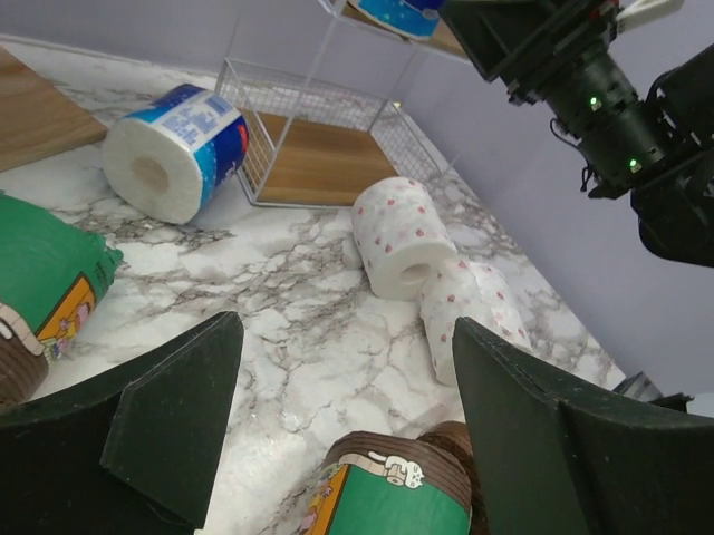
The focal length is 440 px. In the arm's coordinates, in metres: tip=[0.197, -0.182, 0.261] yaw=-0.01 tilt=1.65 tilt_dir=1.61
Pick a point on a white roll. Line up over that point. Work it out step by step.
White roll: pixel (462, 289)
Spot straight below the gripper: (187, 520)
Offset right in the picture ≈ 0.222 m
Offset up in the picture ≈ 0.246 m
Picture right, in the arm's axes = (cos(yaw), sin(yaw)) = (cos(-0.01), sin(-0.01)) = (1.000, -0.010)
Picture up, in the arm's axes = (-sin(yaw), cos(yaw)) = (0.010, 1.000)
Move = offset right × picture right + offset up × picture up = 0.222 × (1.000, -0.010) + 0.246 × (0.010, 1.000) = (0.224, 0.244) m
Goal = tip + move = (0.197, -0.182) + (0.224, 0.244) = (0.421, 0.062) m
Length of the move = √(0.224² + 0.244²) = 0.331 m
Lined up to begin with (within 0.02 m)? 0.331 ≥ 0.02, so no
